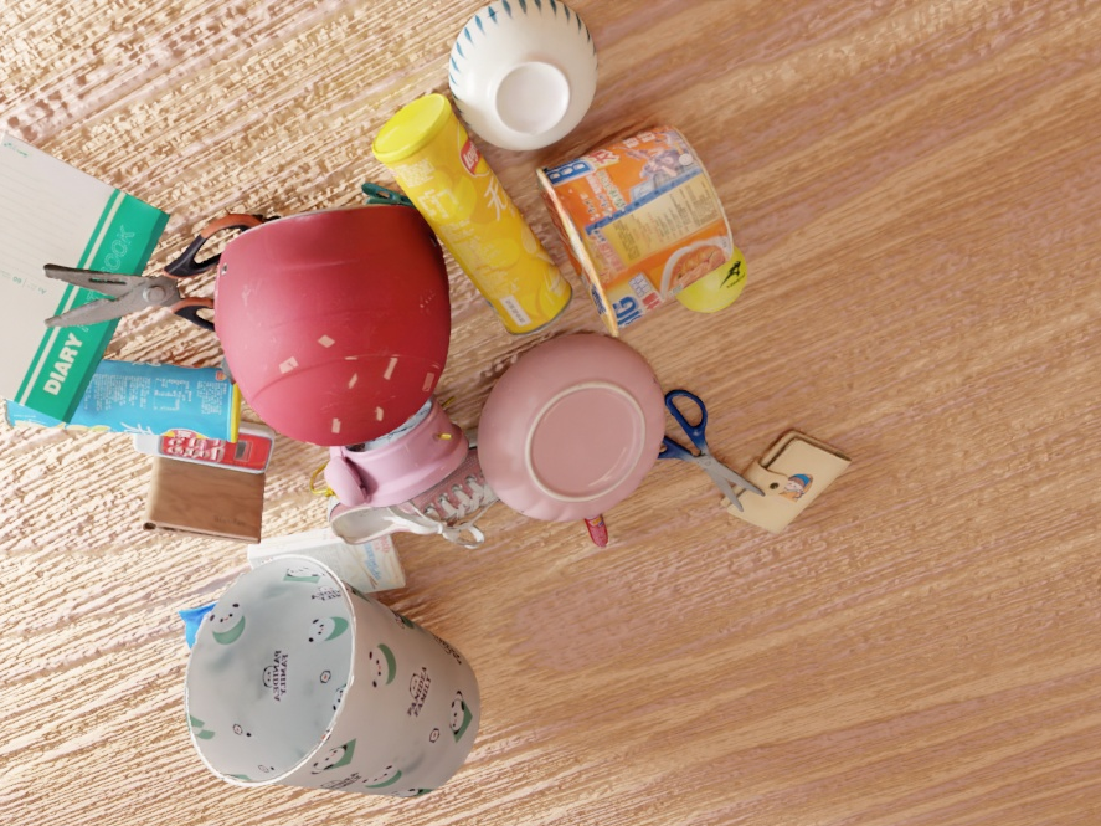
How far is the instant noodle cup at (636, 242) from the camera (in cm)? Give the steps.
Edges: (606, 145), (676, 299)
Actual span: about 13.7 cm
Span in the image = sqrt((676 - 606)^2 + (299 - 145)^2) = 169 px
Focal length: about 1140 px
Distance = focal length * actual span / span in the image = 1140 * 13.7 / 169 = 92.4 cm
